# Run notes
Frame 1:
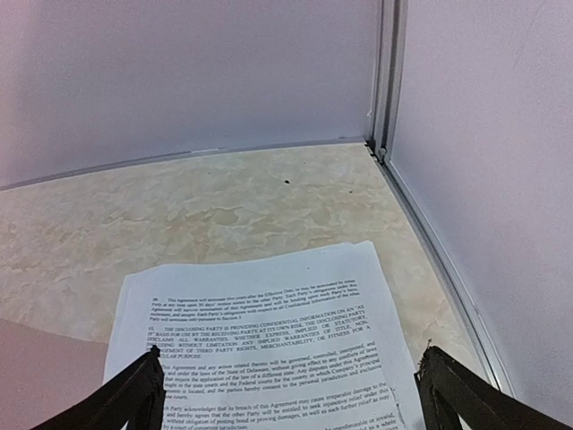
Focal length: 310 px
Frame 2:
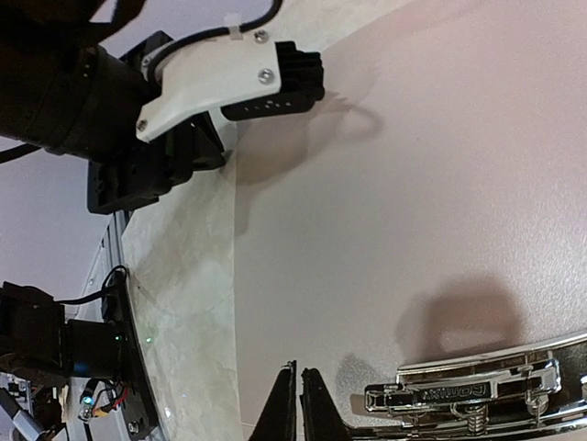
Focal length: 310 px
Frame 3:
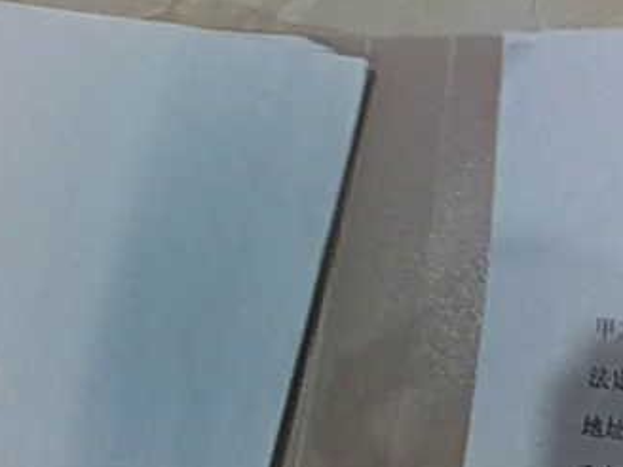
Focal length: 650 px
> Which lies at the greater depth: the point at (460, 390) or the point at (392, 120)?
The point at (392, 120).
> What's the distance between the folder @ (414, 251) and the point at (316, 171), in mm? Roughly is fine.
31 mm.
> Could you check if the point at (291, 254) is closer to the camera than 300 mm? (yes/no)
Yes.
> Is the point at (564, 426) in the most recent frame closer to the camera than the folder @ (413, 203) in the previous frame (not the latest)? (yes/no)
Yes.
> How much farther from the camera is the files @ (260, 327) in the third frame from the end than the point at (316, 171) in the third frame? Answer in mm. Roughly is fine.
64 mm.
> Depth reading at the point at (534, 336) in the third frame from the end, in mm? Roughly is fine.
161 mm.
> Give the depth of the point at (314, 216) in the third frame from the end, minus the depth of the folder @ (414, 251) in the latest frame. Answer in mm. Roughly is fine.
172 mm.
